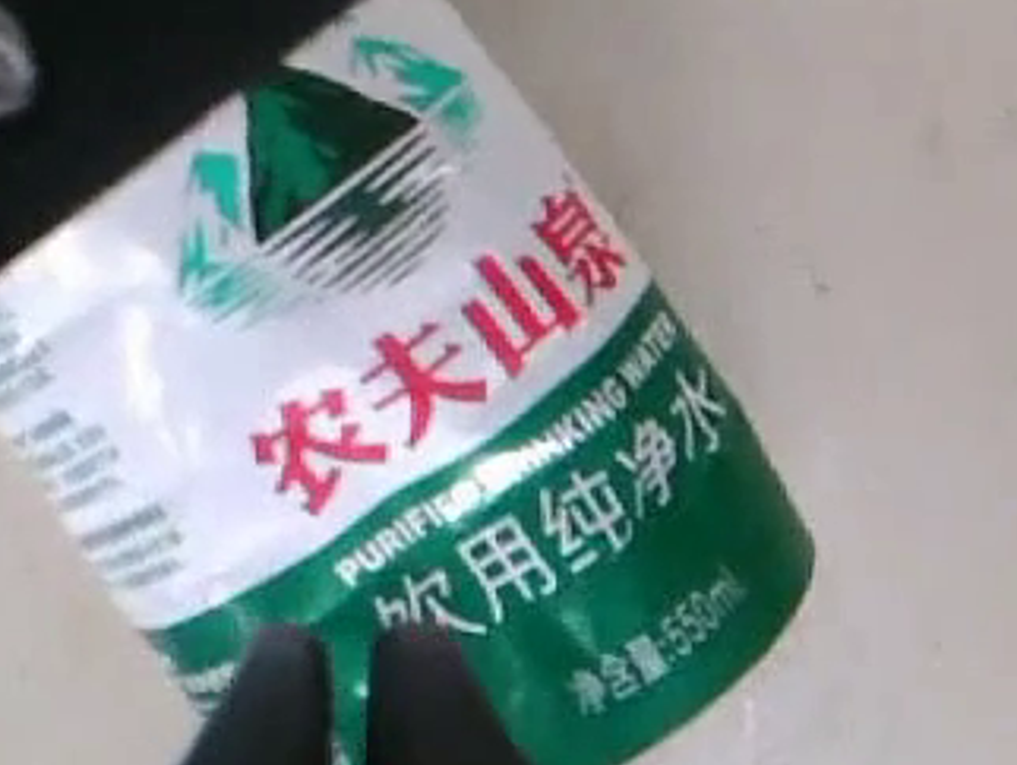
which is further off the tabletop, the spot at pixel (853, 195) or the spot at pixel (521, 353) the spot at pixel (521, 353)
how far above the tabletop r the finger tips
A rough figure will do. 10 centimetres
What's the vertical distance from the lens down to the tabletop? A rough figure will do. 21 centimetres
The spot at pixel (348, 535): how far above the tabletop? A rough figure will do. 4 centimetres
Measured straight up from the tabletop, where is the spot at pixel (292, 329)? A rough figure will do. 5 centimetres
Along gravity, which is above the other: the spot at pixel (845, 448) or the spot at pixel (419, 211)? the spot at pixel (419, 211)
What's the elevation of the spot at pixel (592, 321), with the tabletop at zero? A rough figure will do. 4 centimetres
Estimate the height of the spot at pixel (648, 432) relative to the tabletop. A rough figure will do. 4 centimetres
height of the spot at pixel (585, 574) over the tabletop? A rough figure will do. 4 centimetres
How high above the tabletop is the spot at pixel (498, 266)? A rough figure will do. 4 centimetres
